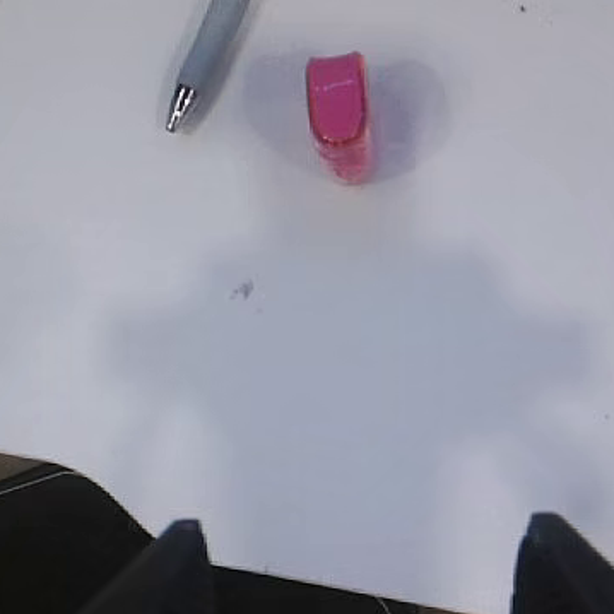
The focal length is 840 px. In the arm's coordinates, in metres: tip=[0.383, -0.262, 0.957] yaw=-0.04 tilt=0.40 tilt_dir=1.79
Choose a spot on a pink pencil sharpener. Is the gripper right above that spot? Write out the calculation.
Pink pencil sharpener: at (339, 110)
Going straight down, the gripper lands at: (401, 418)
Offset right in the picture ≈ -0.018 m
Offset up in the picture ≈ 0.099 m
Picture right, in the arm's axes = (cos(yaw), sin(yaw)) = (cos(-0.04), sin(-0.04)) = (0.999, -0.040)
Picture up, in the arm's axes = (-sin(yaw), cos(yaw)) = (0.040, 0.999)
Move = offset right * picture right + offset up * picture up = -0.018 * (0.999, -0.040) + 0.099 * (0.040, 0.999) = (-0.014, 0.100) m
Goal = tip + move = (0.383, -0.262) + (-0.014, 0.100) = (0.369, -0.162) m
Length of the move = sqrt((-0.014)^2 + 0.100^2) = 0.101 m
Lined up (within 0.02 m)? 0.101 >= 0.02, so no
